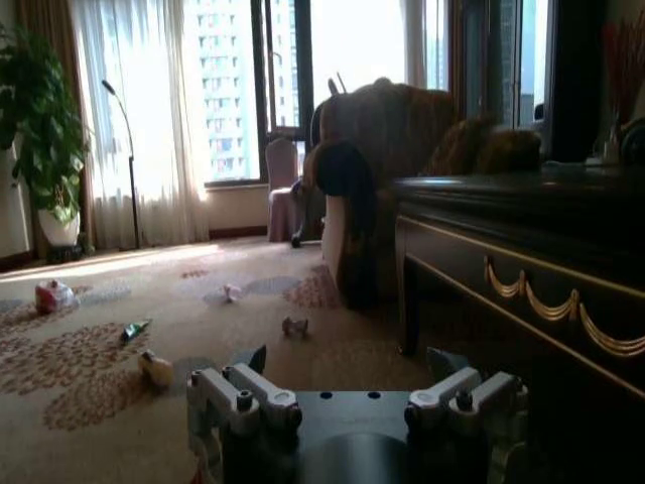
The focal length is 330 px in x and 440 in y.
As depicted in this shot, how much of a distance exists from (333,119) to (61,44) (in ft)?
11.032

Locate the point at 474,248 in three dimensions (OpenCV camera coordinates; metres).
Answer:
(0.338, -0.002, 0.742)

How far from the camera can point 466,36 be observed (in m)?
3.745

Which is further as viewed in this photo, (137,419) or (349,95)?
(349,95)

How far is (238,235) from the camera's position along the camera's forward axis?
404.7 cm

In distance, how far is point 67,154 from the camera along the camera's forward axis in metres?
3.096

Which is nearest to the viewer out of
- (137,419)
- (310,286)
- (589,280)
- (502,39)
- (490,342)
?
(589,280)

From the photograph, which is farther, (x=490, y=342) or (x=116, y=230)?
(x=116, y=230)

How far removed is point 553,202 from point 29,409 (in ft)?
4.916

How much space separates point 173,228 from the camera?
12.686 ft

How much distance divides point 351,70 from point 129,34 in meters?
2.567

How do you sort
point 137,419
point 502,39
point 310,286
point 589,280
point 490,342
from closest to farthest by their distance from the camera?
point 589,280 → point 137,419 → point 490,342 → point 310,286 → point 502,39

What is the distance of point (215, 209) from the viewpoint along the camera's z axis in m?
4.017

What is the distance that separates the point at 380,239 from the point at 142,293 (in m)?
1.571

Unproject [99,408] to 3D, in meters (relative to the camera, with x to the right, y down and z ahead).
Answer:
(-0.722, 0.382, 1.046)

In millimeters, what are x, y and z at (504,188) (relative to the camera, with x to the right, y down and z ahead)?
(334, -86, 609)

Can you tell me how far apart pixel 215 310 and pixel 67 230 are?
2338 millimetres

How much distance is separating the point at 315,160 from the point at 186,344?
2.770 feet

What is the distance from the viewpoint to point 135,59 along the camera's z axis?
3.686 meters

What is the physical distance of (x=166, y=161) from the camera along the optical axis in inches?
149.56

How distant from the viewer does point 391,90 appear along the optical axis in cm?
216.6

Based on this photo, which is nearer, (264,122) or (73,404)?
(73,404)

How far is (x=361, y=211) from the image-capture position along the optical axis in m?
1.612
